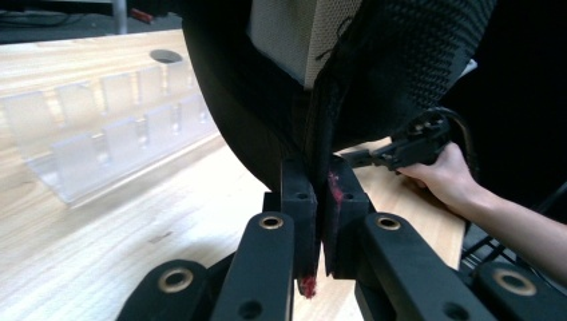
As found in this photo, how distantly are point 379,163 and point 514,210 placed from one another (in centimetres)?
17.2

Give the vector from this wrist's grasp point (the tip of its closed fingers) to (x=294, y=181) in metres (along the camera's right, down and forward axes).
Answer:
(-0.006, -0.001, -0.025)

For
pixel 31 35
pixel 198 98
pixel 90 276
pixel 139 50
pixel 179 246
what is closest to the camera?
pixel 90 276

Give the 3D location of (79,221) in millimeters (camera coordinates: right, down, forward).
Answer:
(-167, 50, 236)

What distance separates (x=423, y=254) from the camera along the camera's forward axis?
0.06m

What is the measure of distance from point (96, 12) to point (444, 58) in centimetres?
229.6

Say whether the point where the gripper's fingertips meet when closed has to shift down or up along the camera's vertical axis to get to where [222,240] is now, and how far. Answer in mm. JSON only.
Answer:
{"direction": "down", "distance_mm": 65}

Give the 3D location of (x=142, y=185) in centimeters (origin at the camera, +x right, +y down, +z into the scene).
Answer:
(-13.7, 2.4, 28.1)

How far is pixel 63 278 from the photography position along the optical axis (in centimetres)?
20.4

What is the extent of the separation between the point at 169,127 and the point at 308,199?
0.838ft

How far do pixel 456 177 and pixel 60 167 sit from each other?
412 millimetres

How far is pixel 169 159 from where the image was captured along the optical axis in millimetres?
315

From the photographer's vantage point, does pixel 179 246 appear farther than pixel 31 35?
No

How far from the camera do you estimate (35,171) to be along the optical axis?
0.26m

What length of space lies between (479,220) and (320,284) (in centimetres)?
24.4

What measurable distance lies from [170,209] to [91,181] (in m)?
0.07

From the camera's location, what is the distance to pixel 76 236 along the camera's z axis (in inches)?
8.95

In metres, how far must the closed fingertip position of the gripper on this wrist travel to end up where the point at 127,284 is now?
0.18

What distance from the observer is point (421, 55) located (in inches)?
2.90

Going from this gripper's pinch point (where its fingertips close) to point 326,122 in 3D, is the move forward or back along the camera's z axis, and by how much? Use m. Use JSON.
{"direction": "back", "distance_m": 0.031}

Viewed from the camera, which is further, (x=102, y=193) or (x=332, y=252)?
(x=102, y=193)

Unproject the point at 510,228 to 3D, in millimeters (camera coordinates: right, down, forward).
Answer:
(276, 82, 351)

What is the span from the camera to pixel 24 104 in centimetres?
23.1

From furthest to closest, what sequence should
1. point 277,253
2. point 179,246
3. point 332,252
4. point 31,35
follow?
1. point 31,35
2. point 179,246
3. point 332,252
4. point 277,253

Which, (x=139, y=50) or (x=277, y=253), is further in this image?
(x=139, y=50)

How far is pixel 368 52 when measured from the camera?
72 millimetres

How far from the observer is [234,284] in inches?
2.07
